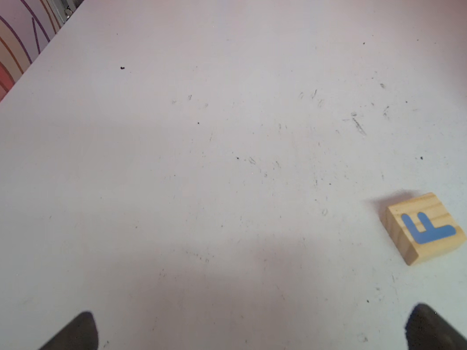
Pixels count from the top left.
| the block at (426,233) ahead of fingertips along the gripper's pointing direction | 6.1 cm. |
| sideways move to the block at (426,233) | Right by 9.8 cm. |
